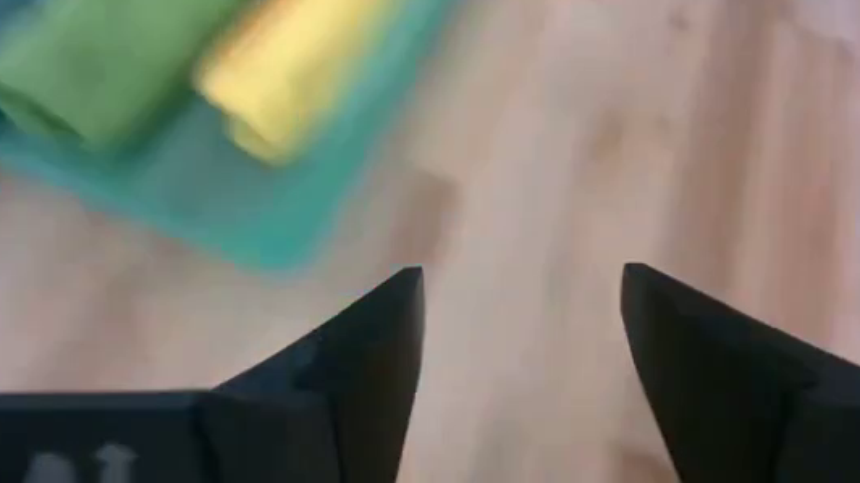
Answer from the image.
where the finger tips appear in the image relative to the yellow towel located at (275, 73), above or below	Below.
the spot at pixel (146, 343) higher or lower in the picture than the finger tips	Lower.
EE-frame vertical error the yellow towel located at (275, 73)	Up by 2.8 cm.
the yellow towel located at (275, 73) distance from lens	23.5 cm.
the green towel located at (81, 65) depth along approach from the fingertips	12.8 cm.
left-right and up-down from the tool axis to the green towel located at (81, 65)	Left by 17.6 cm, then up by 3.3 cm.
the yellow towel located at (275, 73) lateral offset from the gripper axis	Left by 9.9 cm.
